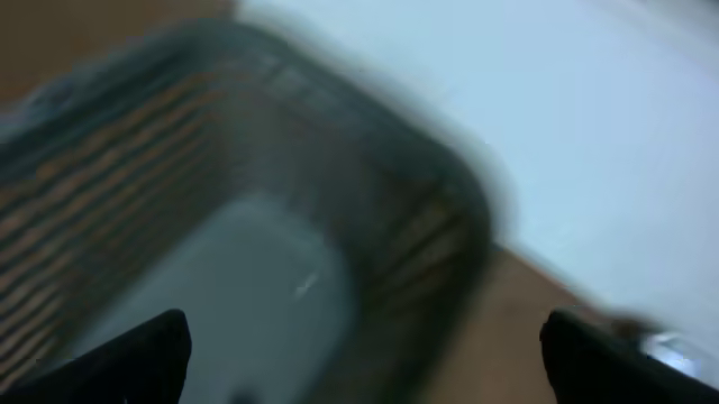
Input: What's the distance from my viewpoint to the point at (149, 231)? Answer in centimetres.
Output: 37.2 cm from the camera.
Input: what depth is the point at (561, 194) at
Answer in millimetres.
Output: Depth: 475 mm.
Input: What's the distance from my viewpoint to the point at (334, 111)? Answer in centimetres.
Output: It's roughly 31.9 cm from the lens.
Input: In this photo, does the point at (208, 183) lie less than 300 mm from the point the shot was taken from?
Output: nope
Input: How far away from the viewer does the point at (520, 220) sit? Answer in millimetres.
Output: Maybe 549 mm.
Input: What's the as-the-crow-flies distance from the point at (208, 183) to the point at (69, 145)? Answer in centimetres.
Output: roughly 16.4 cm
